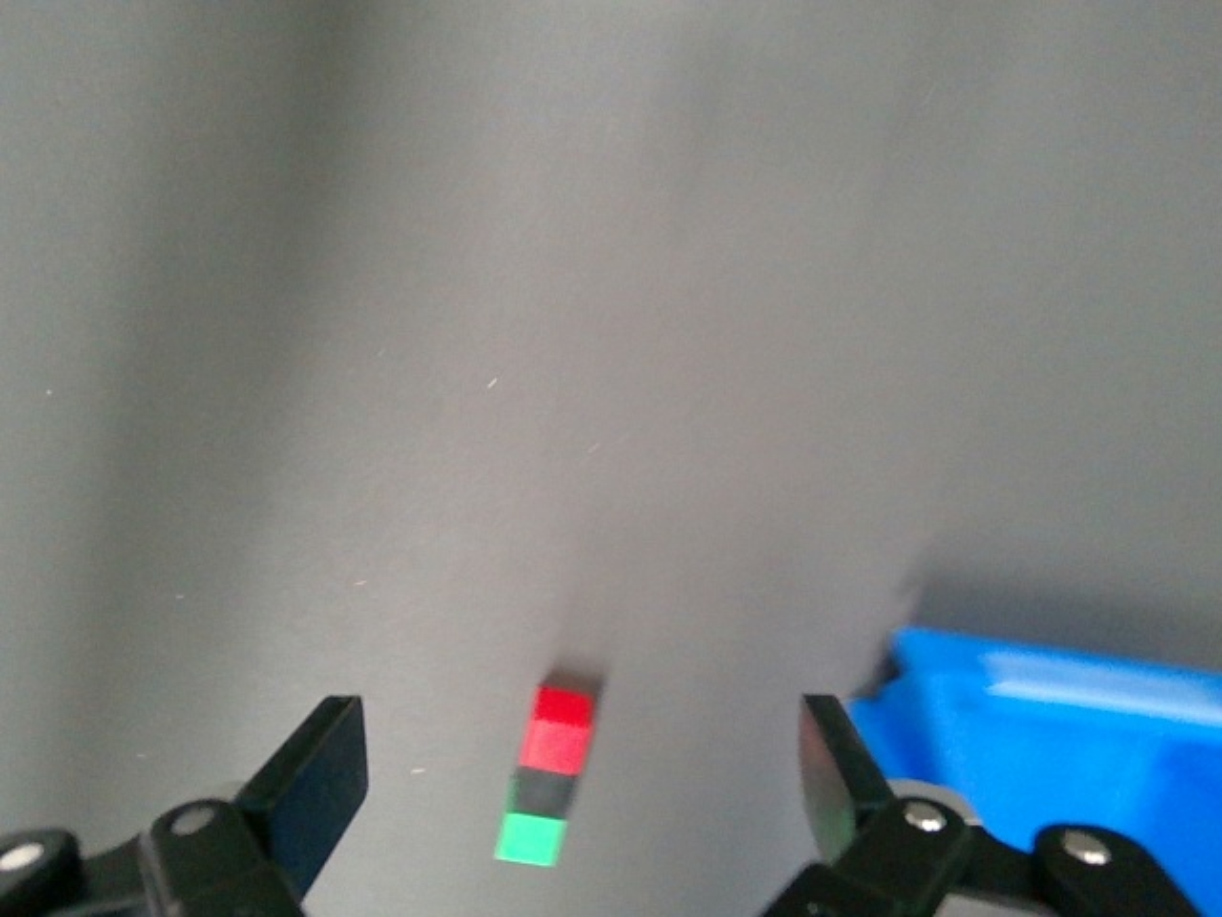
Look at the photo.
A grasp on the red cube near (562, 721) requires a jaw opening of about 38 mm.
